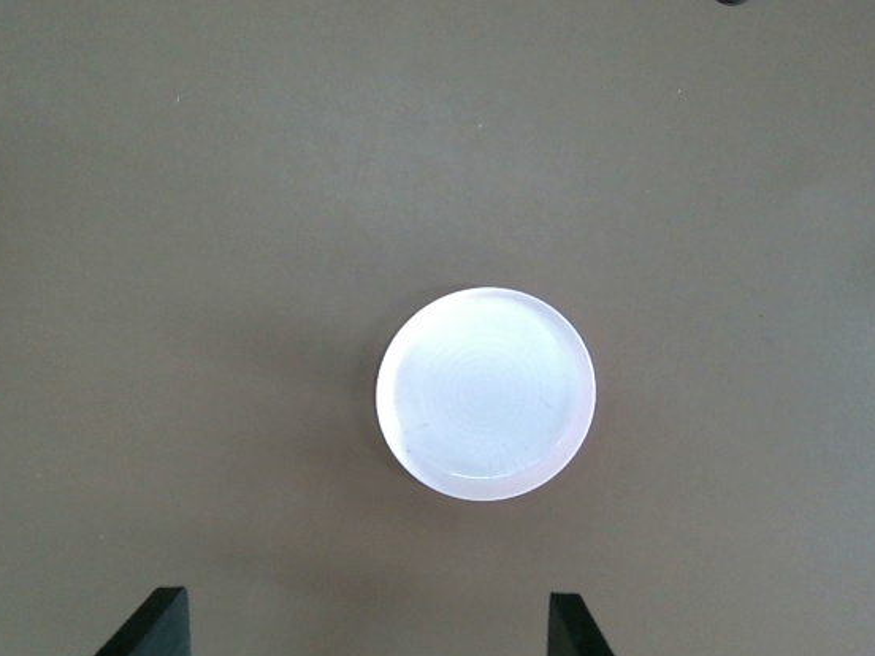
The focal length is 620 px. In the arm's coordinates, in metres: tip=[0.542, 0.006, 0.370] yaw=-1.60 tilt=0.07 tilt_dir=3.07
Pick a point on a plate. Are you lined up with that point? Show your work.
Plate: pixel (485, 389)
Where the gripper would land: (398, 371)
Offset right in the picture ≈ 0.075 m
Offset up in the picture ≈ -0.017 m
Picture right, in the arm's axes = (cos(yaw), sin(yaw)) = (cos(-1.60), sin(-1.60)) = (-0.029, -1.000)
Picture up, in the arm's axes = (-sin(yaw), cos(yaw)) = (1.000, -0.029)
Move = offset right × picture right + offset up × picture up = 0.075 × (-0.029, -1.000) + (-0.017) × (1.000, -0.029) = (-0.019, -0.075) m
Goal = tip + move = (0.542, 0.006) + (-0.019, -0.075) = (0.523, -0.069) m
Distance to move = √((-0.019)² + (-0.075)²) = 0.077 m
Lined up (within 0.02 m)? 0.077 ≥ 0.02, so no
